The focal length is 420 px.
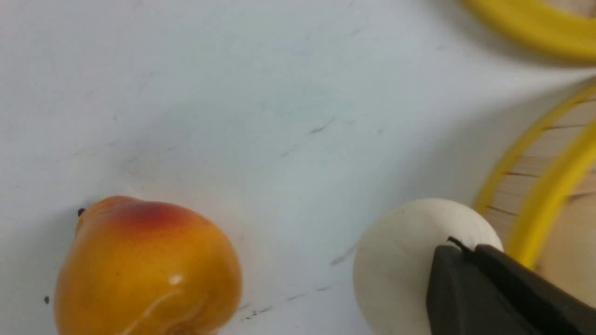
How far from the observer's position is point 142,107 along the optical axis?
235 mm

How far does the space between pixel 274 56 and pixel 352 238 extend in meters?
0.110

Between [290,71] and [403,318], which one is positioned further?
[290,71]

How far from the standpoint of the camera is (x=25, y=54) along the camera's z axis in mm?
235

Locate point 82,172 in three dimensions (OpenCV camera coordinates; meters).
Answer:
(-0.124, 0.000, 0.240)

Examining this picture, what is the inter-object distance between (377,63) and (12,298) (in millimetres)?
248

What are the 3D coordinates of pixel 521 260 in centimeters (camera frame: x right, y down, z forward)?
(8.7, 3.5, 16.6)

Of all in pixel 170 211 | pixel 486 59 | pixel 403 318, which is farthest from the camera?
pixel 486 59

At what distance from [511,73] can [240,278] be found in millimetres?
177

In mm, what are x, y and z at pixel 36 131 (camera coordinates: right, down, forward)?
(-149, -23, 239)

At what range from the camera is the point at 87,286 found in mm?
172

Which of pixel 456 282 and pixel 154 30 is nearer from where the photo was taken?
pixel 456 282

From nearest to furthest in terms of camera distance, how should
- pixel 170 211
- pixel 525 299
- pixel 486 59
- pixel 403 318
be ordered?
pixel 525 299 → pixel 403 318 → pixel 170 211 → pixel 486 59

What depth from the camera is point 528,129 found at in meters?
0.226

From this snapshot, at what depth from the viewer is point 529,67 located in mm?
223

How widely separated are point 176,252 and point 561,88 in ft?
0.693

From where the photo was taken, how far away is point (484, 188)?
0.735 feet

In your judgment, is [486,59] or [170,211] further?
[486,59]

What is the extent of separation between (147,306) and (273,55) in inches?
5.51

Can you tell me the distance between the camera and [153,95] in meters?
0.234

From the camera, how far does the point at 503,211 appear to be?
0.193 metres

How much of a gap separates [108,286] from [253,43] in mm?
140

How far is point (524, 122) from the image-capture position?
8.90 inches
